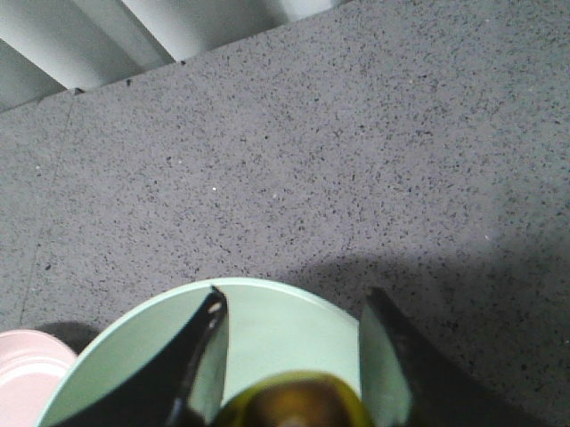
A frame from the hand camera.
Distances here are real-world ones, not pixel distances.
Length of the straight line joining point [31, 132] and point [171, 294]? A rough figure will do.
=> A straight line from point [31, 132] to point [171, 294] would be 36 centimeters long.
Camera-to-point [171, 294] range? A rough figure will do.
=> Point [171, 294] is at a depth of 20 centimeters.
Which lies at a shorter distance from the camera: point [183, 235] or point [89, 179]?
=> Comparing point [183, 235] and point [89, 179], the smaller distance from the camera belongs to point [183, 235].
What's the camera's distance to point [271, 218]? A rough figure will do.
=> Relative to the camera, point [271, 218] sits at a depth of 30 centimeters.
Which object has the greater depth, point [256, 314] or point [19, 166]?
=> Checking point [256, 314] against point [19, 166], the farther from the camera turns out to be point [19, 166].
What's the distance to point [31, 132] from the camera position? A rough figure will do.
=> The z-distance from the camera to point [31, 132] is 46 centimeters.
